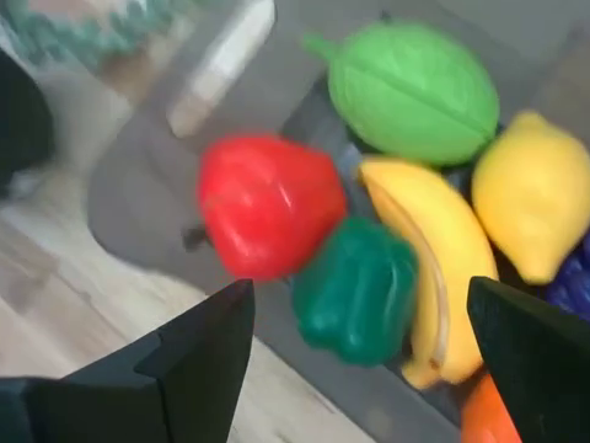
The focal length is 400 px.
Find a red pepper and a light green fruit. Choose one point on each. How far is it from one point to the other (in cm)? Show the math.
Red pepper: at (267, 204), depth: about 14.3 cm
Light green fruit: at (413, 91), depth: about 14.2 cm
Offset in the image plane: about 6.6 cm
Depth offset = 14.3 - 14.2 = 0.1 cm
Total distance = sqrt(offset in the image plane^2 + depth offset^2) = sqrt(6.6^2 + 0.1^2) = 6.6 cm
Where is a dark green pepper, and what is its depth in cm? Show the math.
Location: (355, 292)
Opposite edges: (329, 350), (388, 229)
Apparent size = sqrt((388 - 329)^2 + (350 - 229)^2) = 135 px
True size: about 4.9 cm
Depth = focal length * true size / apparent size = 400 * 4.9 / 135 = 14.5 cm
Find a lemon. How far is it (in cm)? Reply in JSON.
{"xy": [535, 195], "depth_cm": 13.9}
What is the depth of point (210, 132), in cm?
20.6
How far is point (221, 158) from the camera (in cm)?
14.8
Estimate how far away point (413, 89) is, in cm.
14.2
